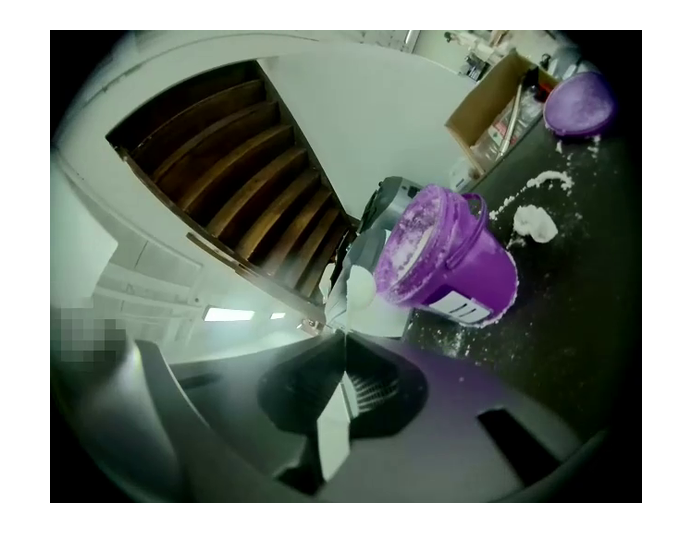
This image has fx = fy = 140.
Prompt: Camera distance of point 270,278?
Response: Approximately 113.0 centimetres.

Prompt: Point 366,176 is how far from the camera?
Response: Approximately 127.6 centimetres.

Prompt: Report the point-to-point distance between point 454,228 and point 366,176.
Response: Approximately 146.9 centimetres.

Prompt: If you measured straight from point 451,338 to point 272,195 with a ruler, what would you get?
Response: Approximately 142.7 centimetres.

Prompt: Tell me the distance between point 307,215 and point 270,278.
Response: Approximately 73.1 centimetres.

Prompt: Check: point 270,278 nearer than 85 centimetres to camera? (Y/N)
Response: N.

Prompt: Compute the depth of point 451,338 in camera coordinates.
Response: Approximately 18.4 centimetres.

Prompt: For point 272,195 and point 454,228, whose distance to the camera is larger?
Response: Point 272,195.

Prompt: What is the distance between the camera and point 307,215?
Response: Approximately 139.4 centimetres.

